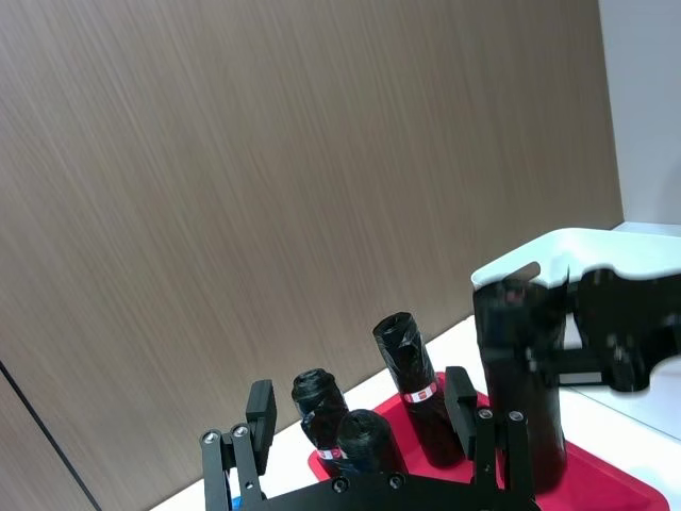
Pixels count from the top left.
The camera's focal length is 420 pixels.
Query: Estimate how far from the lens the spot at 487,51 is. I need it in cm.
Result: That's 64.1 cm.
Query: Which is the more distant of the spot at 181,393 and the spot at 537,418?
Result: The spot at 181,393, I'd say.
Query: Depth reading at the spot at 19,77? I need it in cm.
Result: That's 41.4 cm.
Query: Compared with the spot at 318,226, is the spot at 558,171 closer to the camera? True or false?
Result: false
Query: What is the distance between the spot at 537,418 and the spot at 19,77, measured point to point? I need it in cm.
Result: Roughly 54.6 cm in a straight line.
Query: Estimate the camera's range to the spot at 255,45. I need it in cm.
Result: Somewhere near 50.3 cm.
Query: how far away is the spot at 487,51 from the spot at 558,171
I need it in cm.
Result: My estimate is 25.1 cm.
